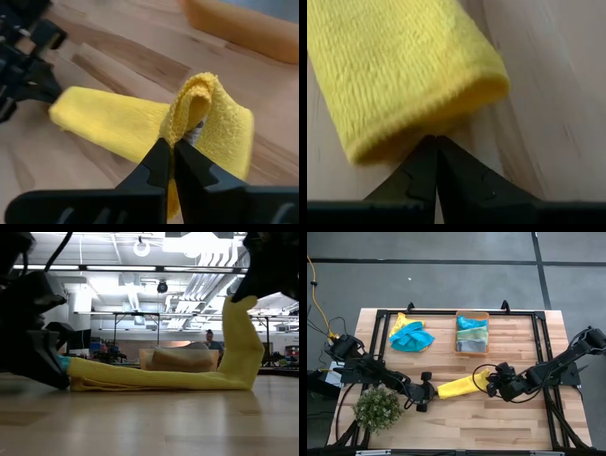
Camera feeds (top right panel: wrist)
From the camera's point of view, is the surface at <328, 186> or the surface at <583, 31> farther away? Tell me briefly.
The surface at <583, 31> is further away.
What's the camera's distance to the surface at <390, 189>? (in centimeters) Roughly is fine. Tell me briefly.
Close to 6 cm.
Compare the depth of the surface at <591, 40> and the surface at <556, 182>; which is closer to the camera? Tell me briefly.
Should be the surface at <556, 182>.
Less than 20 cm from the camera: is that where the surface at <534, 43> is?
yep
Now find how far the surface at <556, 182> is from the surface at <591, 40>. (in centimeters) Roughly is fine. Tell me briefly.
Estimated: 7 cm.
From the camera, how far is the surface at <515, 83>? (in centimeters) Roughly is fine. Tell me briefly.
About 12 cm.
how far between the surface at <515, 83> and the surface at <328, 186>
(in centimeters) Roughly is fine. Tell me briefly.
Close to 9 cm.
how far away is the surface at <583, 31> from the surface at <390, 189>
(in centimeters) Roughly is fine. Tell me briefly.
It comes to 11 cm.
